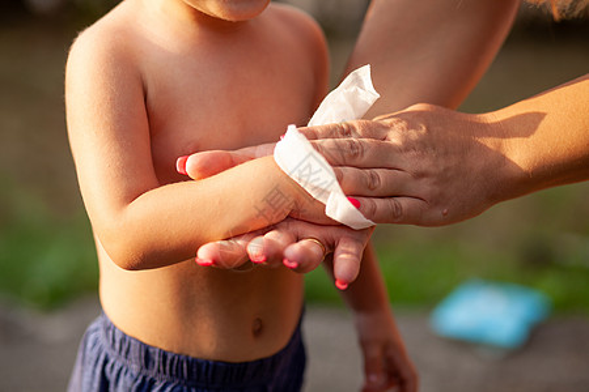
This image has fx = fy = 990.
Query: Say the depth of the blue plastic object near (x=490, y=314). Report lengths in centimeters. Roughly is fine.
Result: I'd estimate 153cm.
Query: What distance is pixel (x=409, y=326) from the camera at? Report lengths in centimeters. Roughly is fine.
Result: That's 160cm.
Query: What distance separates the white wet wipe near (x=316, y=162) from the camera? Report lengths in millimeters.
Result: The white wet wipe near (x=316, y=162) sits about 733mm away.
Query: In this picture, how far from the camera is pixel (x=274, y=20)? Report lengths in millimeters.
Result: Looks like 900mm.
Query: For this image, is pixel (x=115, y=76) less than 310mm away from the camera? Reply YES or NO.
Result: NO.
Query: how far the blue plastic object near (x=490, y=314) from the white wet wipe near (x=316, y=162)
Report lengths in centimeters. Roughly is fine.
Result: 87cm or so.
